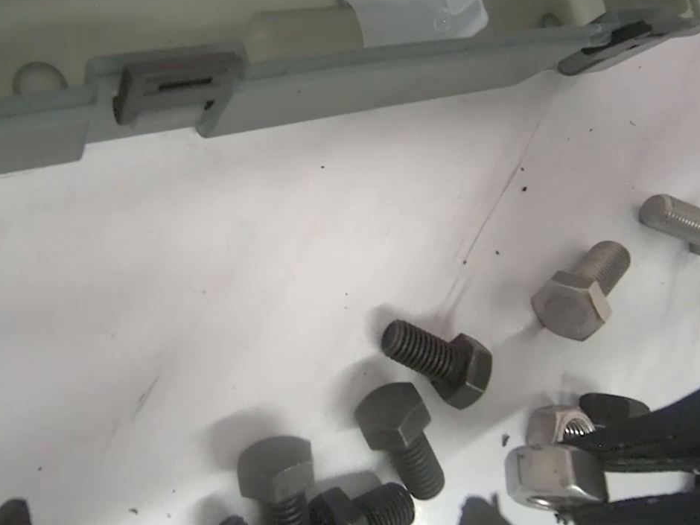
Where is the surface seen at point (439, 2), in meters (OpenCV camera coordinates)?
(0.027, -0.077, 0.165)

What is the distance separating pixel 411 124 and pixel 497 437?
0.395 ft

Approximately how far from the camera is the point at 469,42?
16.3 cm

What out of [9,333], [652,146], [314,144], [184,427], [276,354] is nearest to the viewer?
[9,333]

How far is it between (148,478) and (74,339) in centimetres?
4.3

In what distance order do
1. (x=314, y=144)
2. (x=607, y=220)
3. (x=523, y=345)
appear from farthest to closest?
(x=607, y=220)
(x=523, y=345)
(x=314, y=144)

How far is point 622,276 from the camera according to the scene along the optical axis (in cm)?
26.9

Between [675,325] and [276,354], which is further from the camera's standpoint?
[675,325]

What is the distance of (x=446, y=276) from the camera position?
211 mm

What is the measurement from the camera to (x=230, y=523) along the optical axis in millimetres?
142

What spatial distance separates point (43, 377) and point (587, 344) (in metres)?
0.221

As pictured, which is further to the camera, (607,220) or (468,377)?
(607,220)

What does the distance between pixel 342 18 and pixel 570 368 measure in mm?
168

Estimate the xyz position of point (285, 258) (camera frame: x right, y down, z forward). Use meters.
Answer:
(-0.024, -0.001, 0.174)

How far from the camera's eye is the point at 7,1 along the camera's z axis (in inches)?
5.21

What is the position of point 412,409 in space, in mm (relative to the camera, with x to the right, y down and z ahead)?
(18, 43, 166)

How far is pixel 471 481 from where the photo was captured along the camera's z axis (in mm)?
202

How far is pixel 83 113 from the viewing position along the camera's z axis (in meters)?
0.103

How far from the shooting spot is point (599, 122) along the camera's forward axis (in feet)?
0.921

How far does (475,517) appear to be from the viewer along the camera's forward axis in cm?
9.6

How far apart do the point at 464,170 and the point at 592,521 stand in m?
0.125

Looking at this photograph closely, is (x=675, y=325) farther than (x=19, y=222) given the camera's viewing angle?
Yes

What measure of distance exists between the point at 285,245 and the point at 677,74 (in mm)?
272
